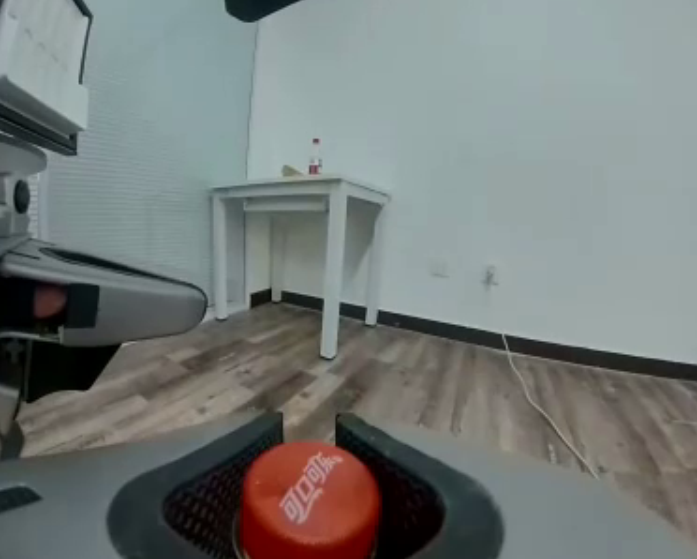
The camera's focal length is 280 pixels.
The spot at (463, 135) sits 1.29 metres from the camera.
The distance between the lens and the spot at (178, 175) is 1.19 metres.
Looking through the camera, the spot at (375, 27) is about 1.33 metres away.
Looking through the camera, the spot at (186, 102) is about 1.13 metres away.
